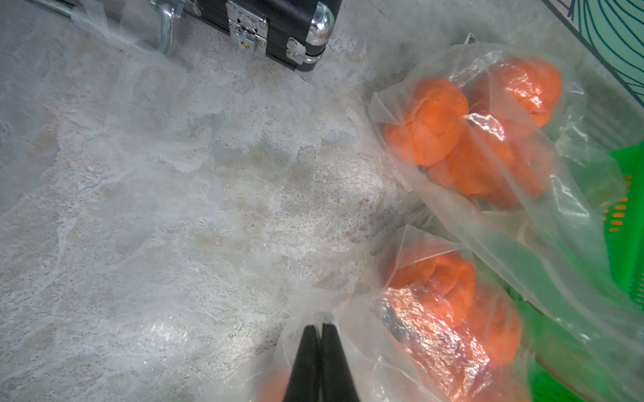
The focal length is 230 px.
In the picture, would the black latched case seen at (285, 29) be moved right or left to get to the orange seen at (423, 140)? right
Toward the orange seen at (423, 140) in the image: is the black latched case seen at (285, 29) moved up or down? down
